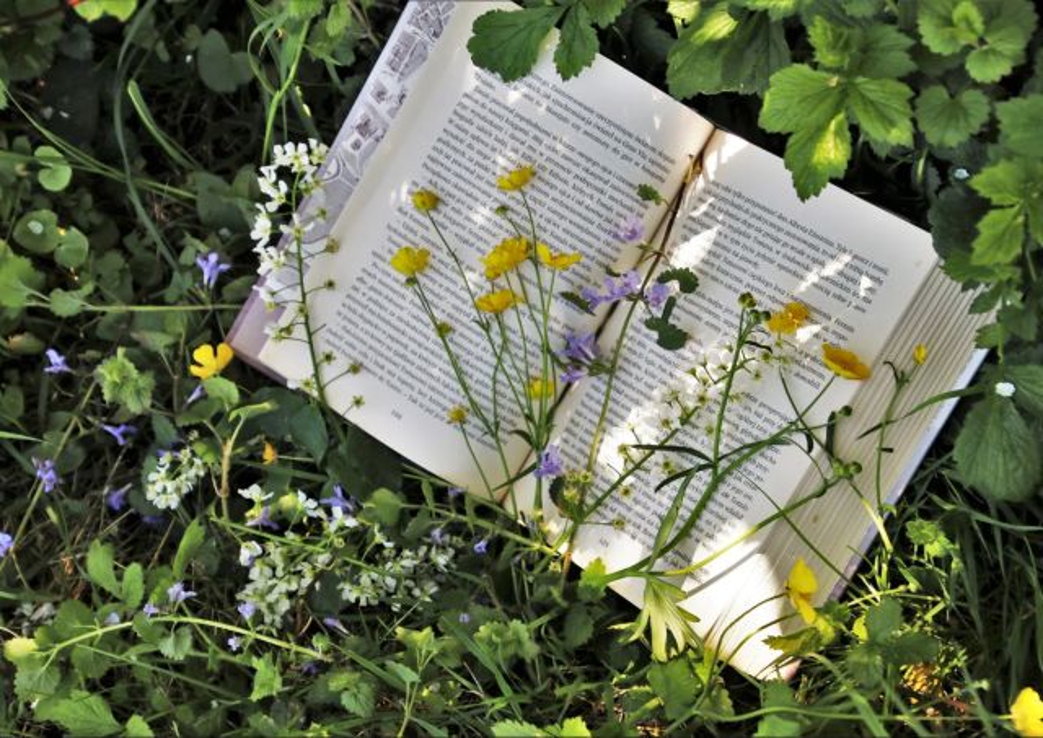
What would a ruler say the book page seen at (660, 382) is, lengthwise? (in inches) About 8.0 in.
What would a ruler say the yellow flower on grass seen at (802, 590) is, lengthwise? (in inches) About 1.1 in.
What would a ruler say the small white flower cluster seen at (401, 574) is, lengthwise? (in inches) About 2.2 in.
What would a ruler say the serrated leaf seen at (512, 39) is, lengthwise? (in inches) About 1.8 in.
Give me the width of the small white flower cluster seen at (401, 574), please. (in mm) About 38 mm.
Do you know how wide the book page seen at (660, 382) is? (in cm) About 11.4 cm.
